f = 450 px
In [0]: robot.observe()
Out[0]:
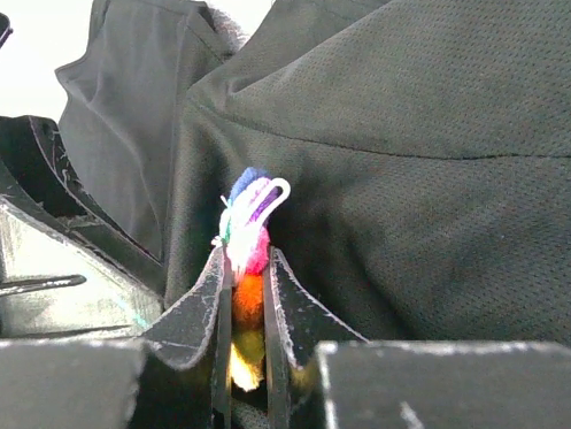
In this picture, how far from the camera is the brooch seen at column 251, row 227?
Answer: 13.6 cm
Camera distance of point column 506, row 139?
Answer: 11.8 cm
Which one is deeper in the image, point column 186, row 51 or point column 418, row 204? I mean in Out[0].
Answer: point column 186, row 51
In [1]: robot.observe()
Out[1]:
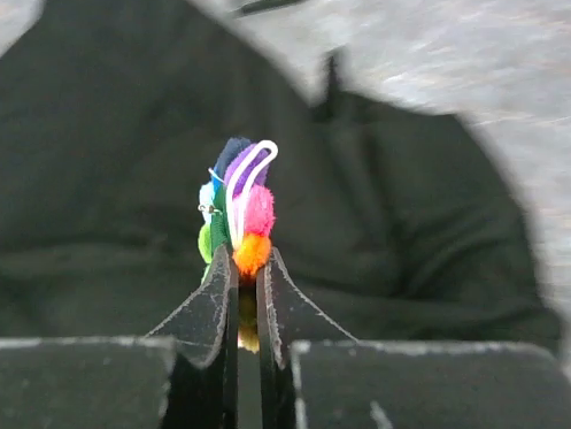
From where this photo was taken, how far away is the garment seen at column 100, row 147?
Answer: 39.3 cm
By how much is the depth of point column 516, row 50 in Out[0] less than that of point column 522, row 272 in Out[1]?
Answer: 17.7 cm
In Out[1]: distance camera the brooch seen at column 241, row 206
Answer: 13.1 cm
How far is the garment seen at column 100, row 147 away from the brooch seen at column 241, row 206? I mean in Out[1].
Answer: 31.0 cm
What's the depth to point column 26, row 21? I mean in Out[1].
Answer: 47.3 cm
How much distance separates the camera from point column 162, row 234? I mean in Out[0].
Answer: 23.3 cm
